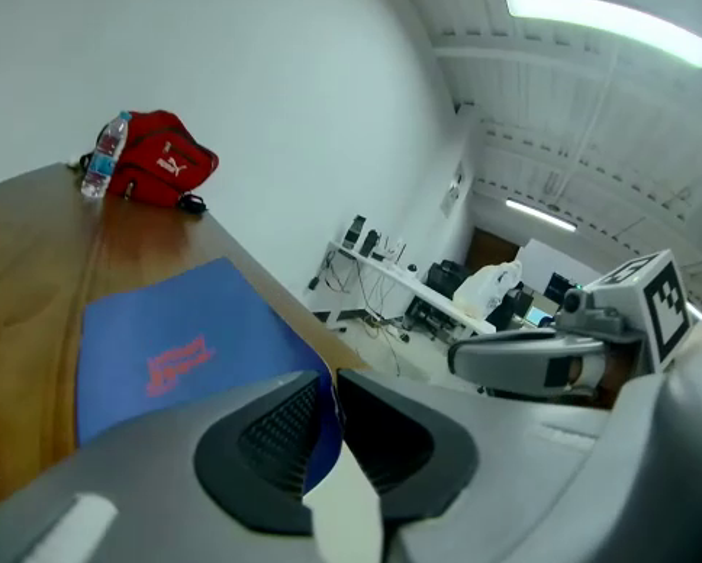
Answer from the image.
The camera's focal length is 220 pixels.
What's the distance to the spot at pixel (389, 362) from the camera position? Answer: 202.4 cm
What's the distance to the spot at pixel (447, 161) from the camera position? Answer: 216.2 cm
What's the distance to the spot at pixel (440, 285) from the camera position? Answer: 317.1 cm
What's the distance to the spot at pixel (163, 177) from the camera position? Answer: 45.1 cm
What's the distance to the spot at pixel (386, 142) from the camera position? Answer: 145.0 cm
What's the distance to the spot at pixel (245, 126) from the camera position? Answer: 73.8 cm
